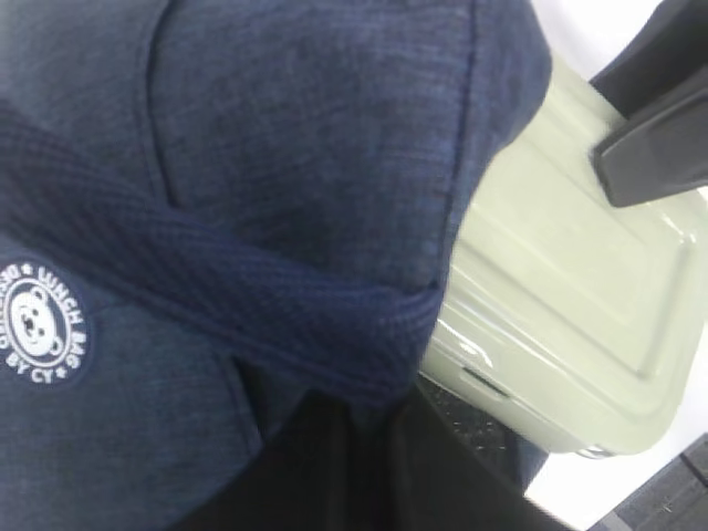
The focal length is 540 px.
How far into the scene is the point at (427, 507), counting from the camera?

6.5 centimeters

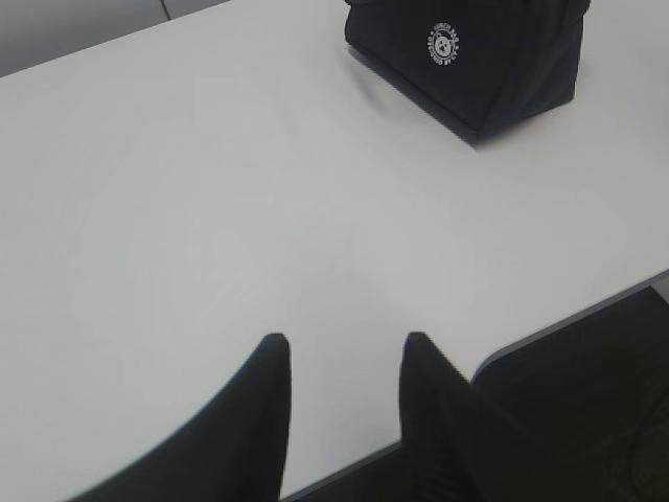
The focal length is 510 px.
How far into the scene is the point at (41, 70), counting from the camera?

63.0 centimeters

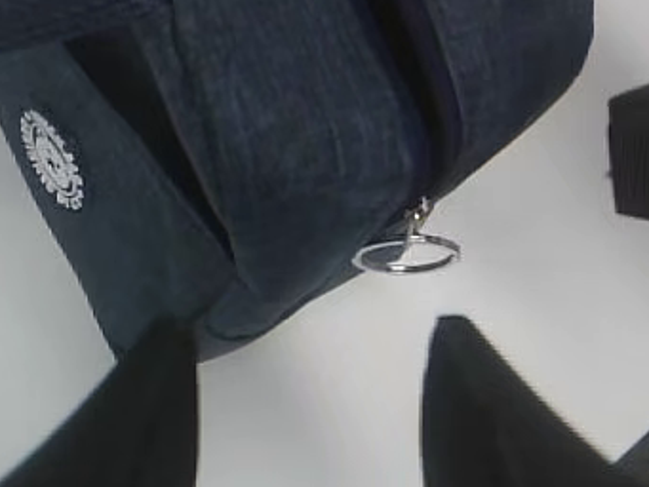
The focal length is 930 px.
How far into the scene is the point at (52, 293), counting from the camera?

33.5 centimeters

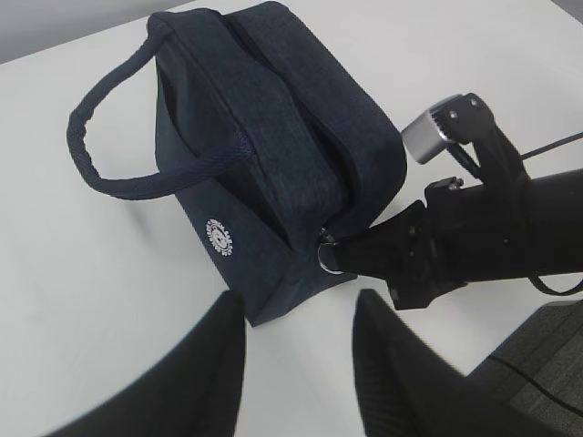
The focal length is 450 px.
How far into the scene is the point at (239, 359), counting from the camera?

10.5 centimeters

